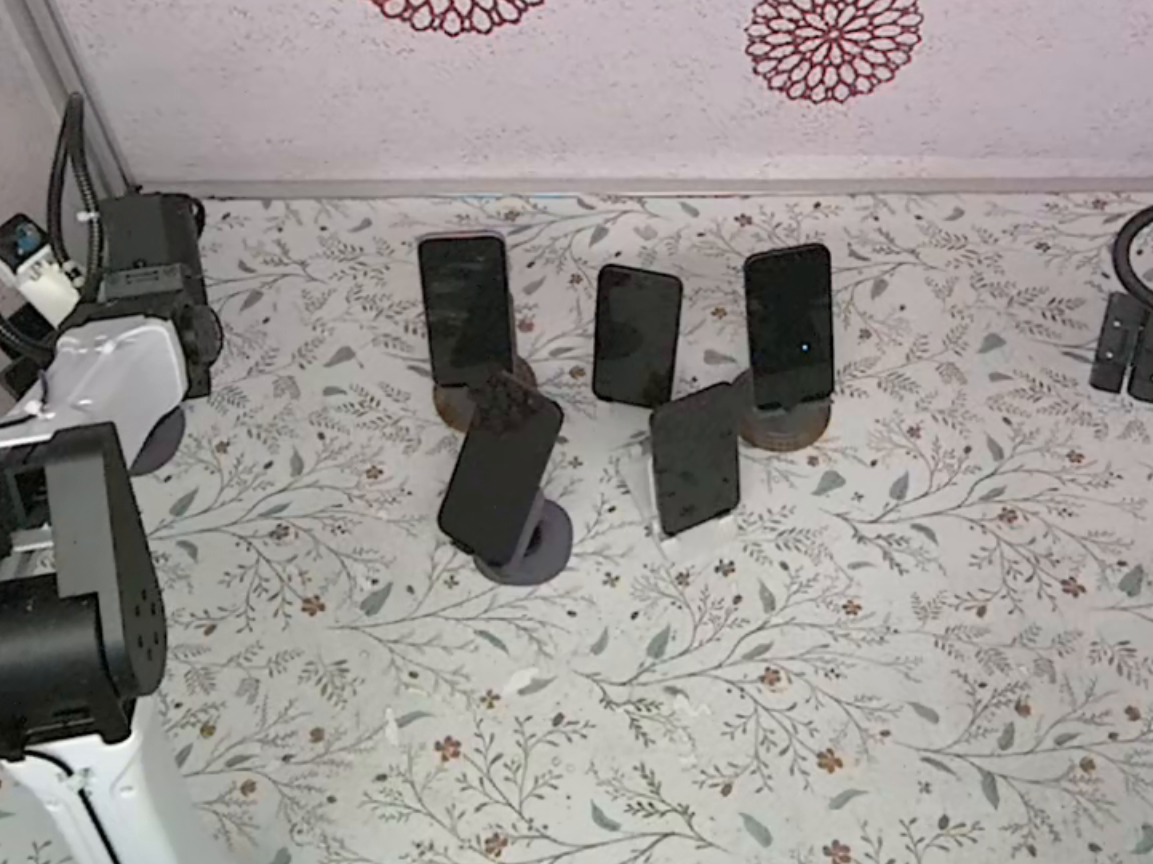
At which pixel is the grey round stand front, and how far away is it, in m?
(546, 541), 0.984 m
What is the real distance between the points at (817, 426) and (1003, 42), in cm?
42.7
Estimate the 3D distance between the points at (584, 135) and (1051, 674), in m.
0.676
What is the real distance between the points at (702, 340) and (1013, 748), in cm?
43.6
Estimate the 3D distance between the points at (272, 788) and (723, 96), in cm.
74.7
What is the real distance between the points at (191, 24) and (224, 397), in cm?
35.4
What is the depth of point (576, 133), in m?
1.233
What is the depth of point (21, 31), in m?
1.088
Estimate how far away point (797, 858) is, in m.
0.827
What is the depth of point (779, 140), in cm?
125.1
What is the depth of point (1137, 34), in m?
1.156
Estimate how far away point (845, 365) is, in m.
1.099
